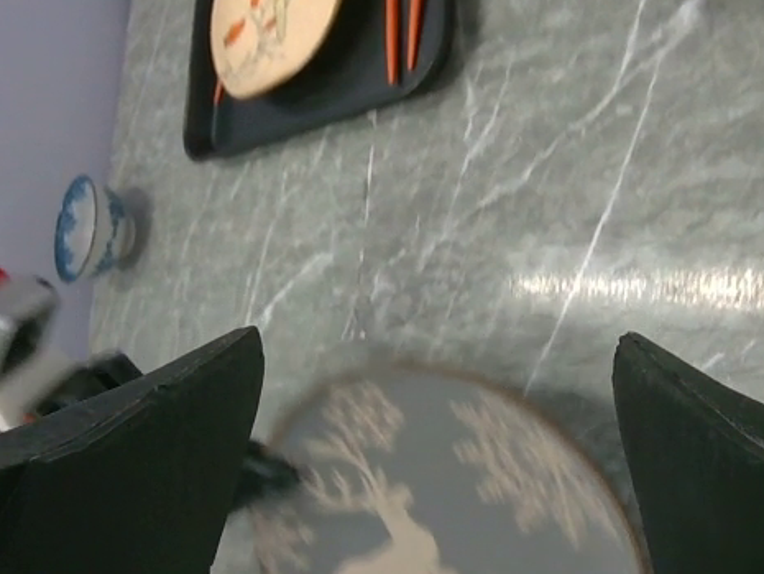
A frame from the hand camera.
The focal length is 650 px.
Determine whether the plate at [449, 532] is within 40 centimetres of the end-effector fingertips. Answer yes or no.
Yes

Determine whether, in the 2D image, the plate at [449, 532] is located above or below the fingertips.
Below

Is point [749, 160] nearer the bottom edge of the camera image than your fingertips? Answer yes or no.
No

